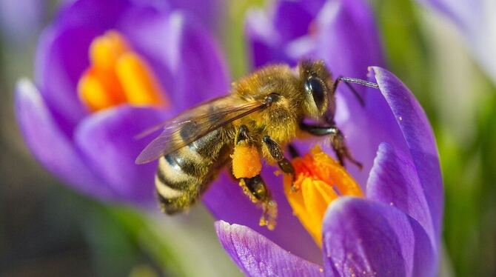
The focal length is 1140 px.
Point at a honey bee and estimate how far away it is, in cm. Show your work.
Position in the image: (247, 129)
Endpoints: (156, 180), (369, 82)
Size in the image = sqrt((369 - 156)^2 + (180 - 82)^2) = 234 px
Real size: about 1.4 cm
Depth = focal length * real size / size in the image = 1140 * 1.4 / 234 = 6.8 cm
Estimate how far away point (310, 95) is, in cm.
6.8
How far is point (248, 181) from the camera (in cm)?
6.9
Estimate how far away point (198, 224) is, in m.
0.084
